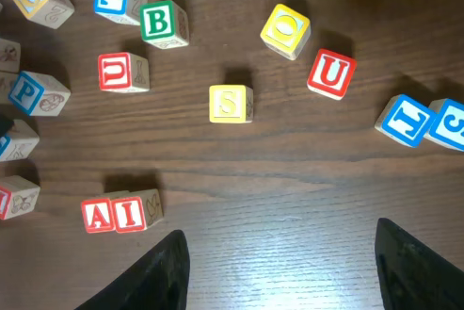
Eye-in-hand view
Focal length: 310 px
If this image were projected onto a thin screen and watched from behind the screen, would the butterfly cube seen at x=10, y=193 appear to the left or right of the yellow-faced cube seen at x=231, y=97?
Answer: Right
To bring the butterfly cube seen at x=10, y=193 horizontally closer to the yellow-faced cube seen at x=231, y=97, is moving it rightward in the image the wrong way?
Answer: No
Say someone nudges the red-framed neighbour cube seen at x=330, y=75 straight toward the middle of the picture. Would it slide left or right?
Answer: Left
Coming at the red-framed neighbour cube seen at x=330, y=75 from the side opposite the gripper: is that from the left or right in the image?
Answer: Right
